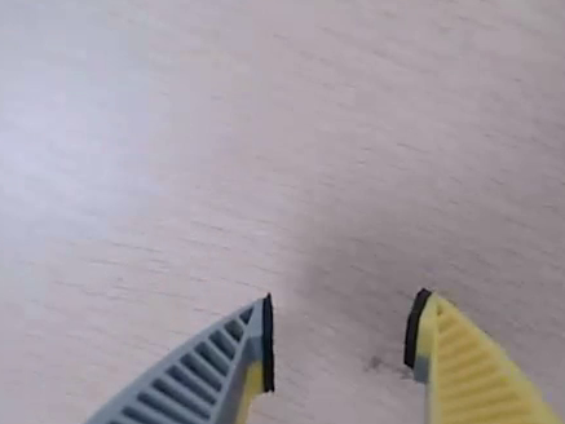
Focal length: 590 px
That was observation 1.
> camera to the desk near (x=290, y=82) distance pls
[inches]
Approx. 4.7 in.
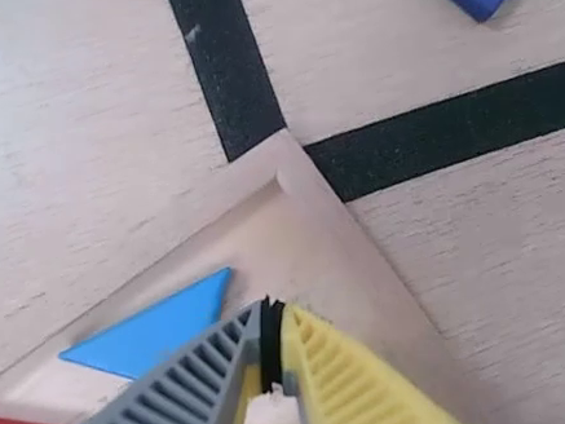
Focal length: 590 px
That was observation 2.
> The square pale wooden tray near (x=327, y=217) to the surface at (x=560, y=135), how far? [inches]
Approx. 2.9 in.
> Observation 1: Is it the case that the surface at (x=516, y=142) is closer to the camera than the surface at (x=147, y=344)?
Yep.
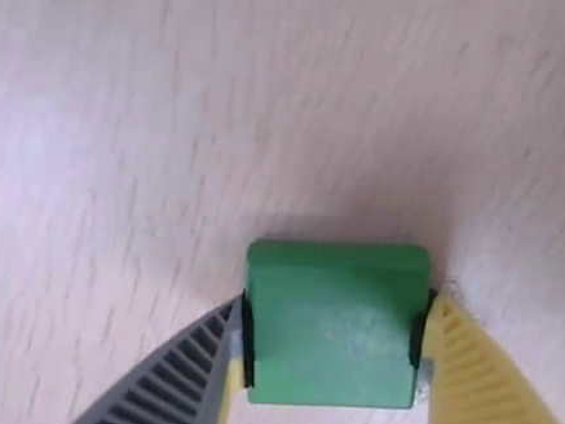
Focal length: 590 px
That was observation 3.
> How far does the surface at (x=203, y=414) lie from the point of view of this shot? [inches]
Approx. 3.7 in.
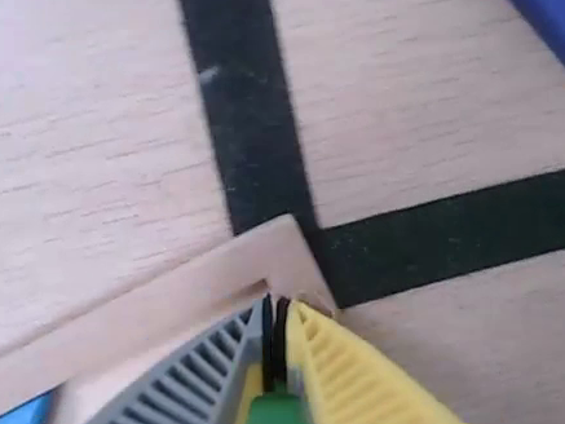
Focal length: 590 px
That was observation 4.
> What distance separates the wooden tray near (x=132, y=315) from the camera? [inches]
Approx. 5.1 in.
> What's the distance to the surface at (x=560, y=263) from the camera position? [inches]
Approx. 5.3 in.
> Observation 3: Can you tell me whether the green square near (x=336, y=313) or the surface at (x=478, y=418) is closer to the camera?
The surface at (x=478, y=418).
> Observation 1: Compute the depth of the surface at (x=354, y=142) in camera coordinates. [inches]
Approx. 4.8 in.
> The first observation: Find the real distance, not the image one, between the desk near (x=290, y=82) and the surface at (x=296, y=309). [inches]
Approx. 2.0 in.
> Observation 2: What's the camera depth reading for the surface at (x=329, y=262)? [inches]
Approx. 6.4 in.
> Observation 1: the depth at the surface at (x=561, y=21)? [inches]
Approx. 4.5 in.
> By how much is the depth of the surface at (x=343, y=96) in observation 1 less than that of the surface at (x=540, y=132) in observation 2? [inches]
2.0 in.
